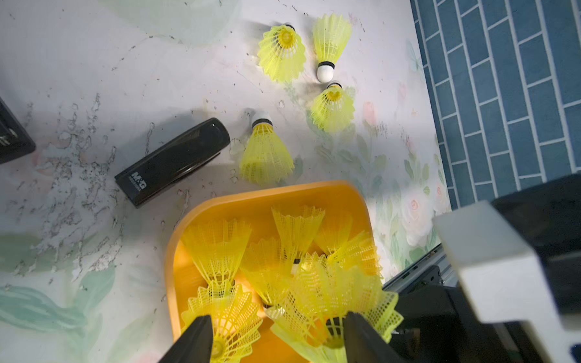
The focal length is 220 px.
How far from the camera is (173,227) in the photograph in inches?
8.20

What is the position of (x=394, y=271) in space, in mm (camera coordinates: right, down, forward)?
(199, 164, 424)

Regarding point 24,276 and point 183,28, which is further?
point 183,28

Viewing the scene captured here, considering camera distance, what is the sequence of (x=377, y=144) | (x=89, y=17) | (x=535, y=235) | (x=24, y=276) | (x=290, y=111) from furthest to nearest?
(x=377, y=144)
(x=290, y=111)
(x=89, y=17)
(x=24, y=276)
(x=535, y=235)

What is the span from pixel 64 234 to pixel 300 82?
1.073 feet

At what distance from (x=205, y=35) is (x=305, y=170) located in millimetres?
203

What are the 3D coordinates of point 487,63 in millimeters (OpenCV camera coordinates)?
(480, -269, 577)

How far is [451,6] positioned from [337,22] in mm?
489

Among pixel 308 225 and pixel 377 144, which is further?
pixel 377 144

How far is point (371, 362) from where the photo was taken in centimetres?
6.5

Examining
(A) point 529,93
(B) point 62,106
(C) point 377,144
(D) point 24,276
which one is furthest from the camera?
(A) point 529,93

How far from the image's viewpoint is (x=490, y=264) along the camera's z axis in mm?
69

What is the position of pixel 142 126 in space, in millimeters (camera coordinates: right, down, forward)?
(-145, -49, 207)

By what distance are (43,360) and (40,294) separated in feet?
0.147

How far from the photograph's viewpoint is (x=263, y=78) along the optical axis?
1.006 feet

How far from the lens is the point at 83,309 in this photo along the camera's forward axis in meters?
0.160

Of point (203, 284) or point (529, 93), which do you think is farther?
point (529, 93)

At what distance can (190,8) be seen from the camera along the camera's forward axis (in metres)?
0.257

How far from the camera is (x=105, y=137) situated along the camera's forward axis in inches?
7.38

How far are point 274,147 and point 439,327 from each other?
20.2cm

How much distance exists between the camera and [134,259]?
0.185 m

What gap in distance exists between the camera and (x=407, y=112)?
1.826ft

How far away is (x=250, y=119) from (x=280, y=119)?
49 millimetres
